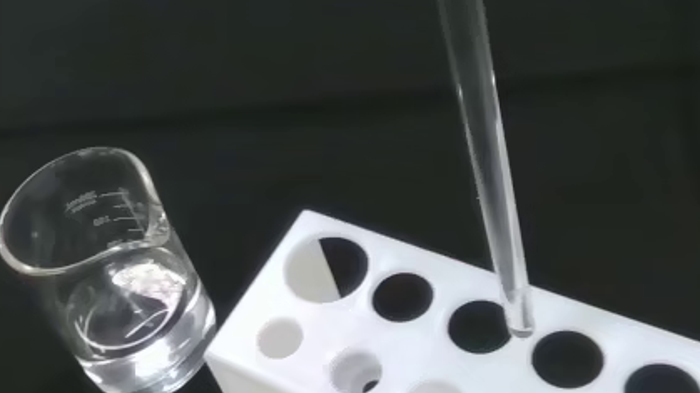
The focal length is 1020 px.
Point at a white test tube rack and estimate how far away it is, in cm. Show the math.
Position in the image: (336, 387)
Edge pixels: (213, 341), (694, 341)
Size in the image = 694 − 213 = 481 px
Physical size ≈ 15.5 cm
Distance = focal length × physical size / size in the image = 1020 × 15.5 / 481 = 32.9 cm
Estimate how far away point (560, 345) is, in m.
0.33
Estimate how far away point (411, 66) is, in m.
0.57
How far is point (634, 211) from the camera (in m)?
0.46
